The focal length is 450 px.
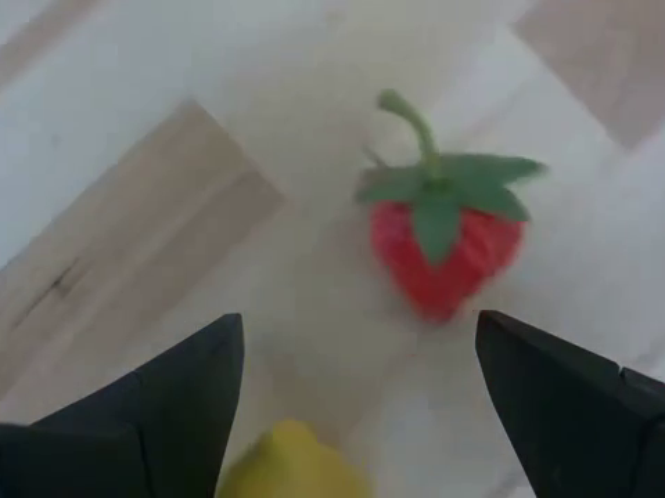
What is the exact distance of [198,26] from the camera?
0.117 meters

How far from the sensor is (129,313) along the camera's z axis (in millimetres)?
115

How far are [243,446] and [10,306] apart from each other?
0.233 ft

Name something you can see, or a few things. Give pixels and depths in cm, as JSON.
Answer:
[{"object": "toy strawberry", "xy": [442, 238], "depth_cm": 9.4}]

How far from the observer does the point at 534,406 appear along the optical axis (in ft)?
0.273

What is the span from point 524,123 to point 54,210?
0.414 ft

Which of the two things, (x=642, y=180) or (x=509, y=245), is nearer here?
(x=509, y=245)

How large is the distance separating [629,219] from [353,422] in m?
0.091

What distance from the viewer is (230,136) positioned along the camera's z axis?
117 millimetres

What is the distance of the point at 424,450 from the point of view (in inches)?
4.63

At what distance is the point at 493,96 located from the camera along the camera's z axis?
12.0 cm

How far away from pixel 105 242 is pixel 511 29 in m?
0.122

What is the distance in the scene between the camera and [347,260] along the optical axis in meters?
0.118

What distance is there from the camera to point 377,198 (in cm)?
10.7

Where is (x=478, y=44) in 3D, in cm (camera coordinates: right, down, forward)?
(3.9, -5.5, 12.1)

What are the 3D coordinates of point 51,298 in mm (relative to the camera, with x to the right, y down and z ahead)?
(-73, 13, 114)
